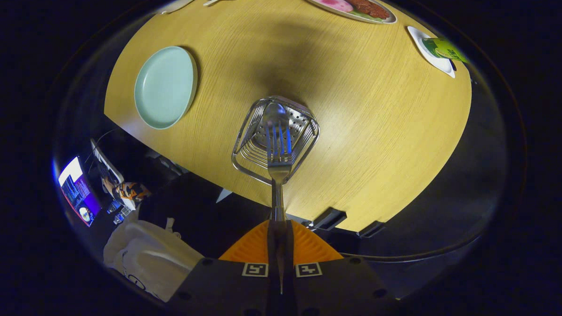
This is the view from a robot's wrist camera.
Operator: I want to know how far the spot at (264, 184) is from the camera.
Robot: Estimated at 31.1 cm.
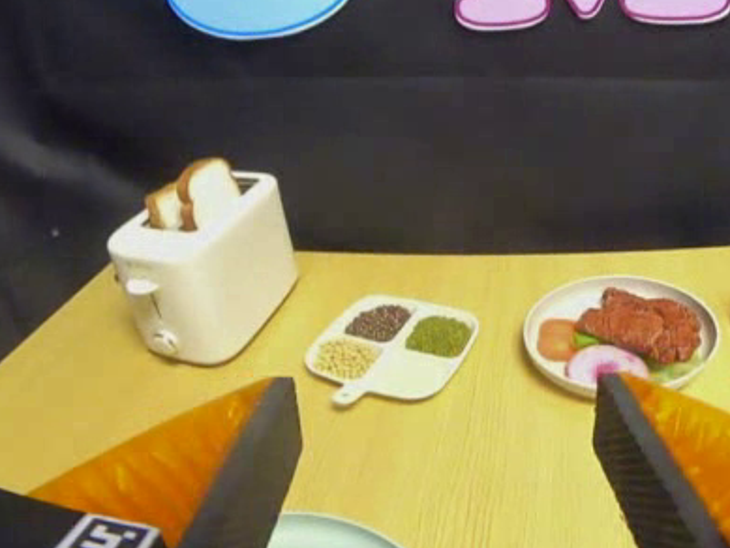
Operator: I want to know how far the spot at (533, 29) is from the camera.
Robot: Estimated at 66.0 cm.
